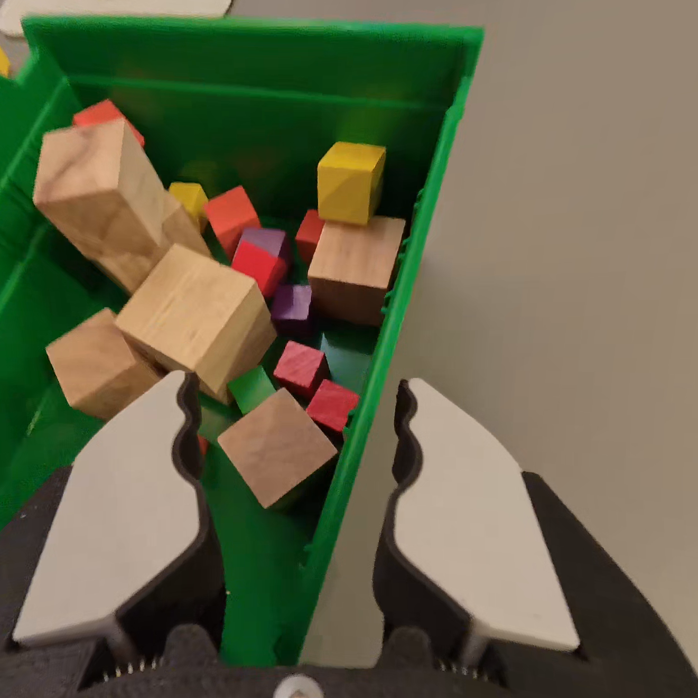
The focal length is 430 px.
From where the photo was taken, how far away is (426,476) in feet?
0.284

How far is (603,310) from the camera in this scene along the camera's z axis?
0.239 m

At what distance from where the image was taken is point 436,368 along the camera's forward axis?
231 millimetres

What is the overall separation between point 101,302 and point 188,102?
0.121 meters

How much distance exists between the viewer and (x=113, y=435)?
0.089 meters

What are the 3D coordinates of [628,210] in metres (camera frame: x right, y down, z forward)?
(0.146, -0.068, 0.264)

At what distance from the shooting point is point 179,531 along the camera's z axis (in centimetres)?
6.7

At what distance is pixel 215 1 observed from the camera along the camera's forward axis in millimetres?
374

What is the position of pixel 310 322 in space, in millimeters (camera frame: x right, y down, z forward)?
(-23, -11, 231)

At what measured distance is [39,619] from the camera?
0.051m

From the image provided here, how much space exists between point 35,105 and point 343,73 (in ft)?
0.503

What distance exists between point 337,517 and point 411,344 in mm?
137

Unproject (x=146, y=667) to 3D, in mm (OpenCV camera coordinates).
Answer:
(-32, 50, 56)

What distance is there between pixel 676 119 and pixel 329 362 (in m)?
0.239

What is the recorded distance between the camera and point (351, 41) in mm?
186

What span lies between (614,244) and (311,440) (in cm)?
19.6

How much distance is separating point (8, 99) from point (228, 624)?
0.879 ft

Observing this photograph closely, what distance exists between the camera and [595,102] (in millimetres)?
298
